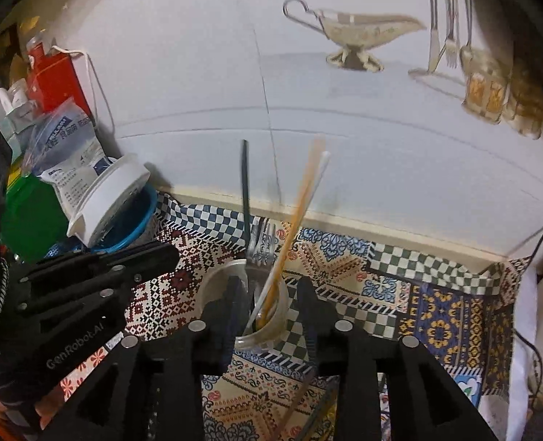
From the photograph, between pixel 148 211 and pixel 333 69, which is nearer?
pixel 333 69

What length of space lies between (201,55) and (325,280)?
1.088ft

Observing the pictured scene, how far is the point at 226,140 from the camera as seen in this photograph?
0.960ft

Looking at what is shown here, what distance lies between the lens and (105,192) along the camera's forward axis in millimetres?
258

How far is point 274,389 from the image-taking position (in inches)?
8.06

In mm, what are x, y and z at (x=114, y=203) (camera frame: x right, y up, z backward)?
(-232, 27, -274)

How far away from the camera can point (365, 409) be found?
4.0 cm

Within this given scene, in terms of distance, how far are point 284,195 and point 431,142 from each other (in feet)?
0.709

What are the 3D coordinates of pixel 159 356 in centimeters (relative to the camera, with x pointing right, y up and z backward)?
(-4.0, -4.8, -6.1)

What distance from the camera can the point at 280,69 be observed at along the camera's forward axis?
19.5 centimetres

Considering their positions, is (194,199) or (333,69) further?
(194,199)

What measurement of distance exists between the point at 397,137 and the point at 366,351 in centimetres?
21.7

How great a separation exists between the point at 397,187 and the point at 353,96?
12.3cm

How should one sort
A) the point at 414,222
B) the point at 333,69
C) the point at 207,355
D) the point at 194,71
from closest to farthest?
the point at 207,355 < the point at 333,69 < the point at 194,71 < the point at 414,222

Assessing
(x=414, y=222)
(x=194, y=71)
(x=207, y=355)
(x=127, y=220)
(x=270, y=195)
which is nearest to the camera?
(x=207, y=355)

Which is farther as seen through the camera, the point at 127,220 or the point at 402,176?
the point at 127,220

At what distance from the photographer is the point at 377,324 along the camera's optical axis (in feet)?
0.789

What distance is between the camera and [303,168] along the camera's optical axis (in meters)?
0.281

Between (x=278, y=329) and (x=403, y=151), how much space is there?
224 mm

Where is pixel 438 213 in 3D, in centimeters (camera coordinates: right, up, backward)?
(22.2, 1.2, -23.9)

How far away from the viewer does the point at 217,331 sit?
0.078 metres

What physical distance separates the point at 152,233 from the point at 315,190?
31.0cm

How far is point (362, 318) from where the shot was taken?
0.251 m
